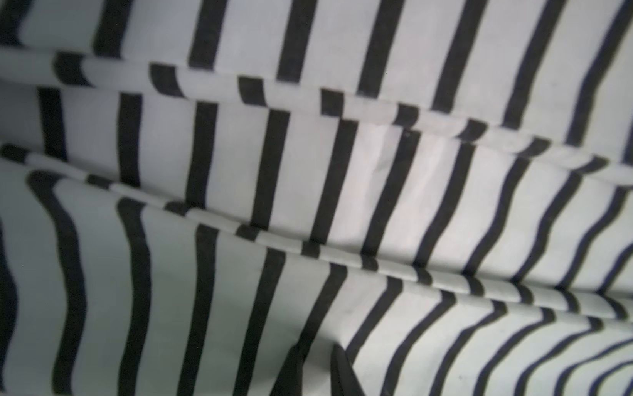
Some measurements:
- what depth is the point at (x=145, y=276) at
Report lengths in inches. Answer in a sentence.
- From where the picture was taken, the point at (x=145, y=276) is about 3.3in away.
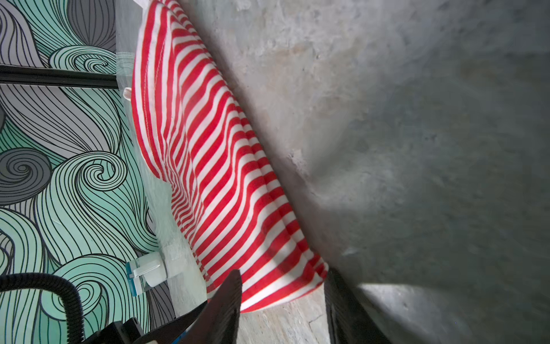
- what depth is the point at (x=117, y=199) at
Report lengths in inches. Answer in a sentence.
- From where the picture was taken, the point at (x=117, y=199) is about 22.9in away.
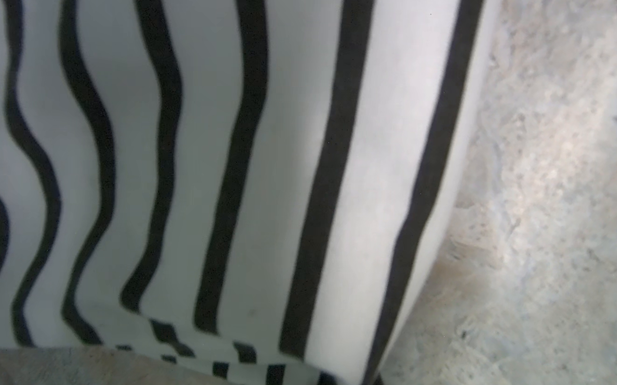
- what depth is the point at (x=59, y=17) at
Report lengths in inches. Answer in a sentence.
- From where the picture was taken, the point at (x=59, y=17) is about 3.5in away.
